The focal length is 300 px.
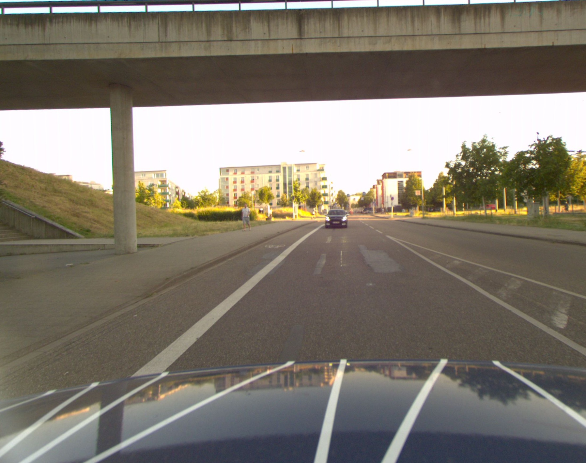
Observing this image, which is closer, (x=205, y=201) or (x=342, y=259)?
(x=342, y=259)

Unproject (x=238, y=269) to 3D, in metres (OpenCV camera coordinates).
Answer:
(-1.38, 1.02, 8.65)

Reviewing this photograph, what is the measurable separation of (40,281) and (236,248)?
211 inches

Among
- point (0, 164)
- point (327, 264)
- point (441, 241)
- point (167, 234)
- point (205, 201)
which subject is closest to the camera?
point (327, 264)

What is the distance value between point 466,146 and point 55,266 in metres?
29.0

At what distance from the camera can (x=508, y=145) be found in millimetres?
23342

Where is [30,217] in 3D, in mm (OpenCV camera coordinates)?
(-12357, -791, 16851)

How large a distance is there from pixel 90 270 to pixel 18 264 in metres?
3.98

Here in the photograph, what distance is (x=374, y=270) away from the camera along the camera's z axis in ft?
24.7

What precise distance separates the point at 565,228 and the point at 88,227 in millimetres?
26311

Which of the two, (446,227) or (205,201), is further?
(205,201)

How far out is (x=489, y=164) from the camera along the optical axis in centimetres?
2439

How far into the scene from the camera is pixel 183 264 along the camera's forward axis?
9067 mm

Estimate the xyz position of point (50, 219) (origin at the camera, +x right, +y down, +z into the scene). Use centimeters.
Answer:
(-1211, -72, 1769)

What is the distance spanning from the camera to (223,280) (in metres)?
7.45

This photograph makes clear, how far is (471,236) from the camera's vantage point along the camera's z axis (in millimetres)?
14537

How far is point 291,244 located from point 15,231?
44.6ft

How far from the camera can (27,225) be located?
16913 millimetres

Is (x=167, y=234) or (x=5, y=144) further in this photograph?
(x=5, y=144)

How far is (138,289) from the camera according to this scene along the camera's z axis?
6.67m

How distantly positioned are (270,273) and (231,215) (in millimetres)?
29457

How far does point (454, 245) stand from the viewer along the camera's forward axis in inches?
435

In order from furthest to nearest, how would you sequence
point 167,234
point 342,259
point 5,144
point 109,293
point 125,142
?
1. point 5,144
2. point 167,234
3. point 125,142
4. point 342,259
5. point 109,293
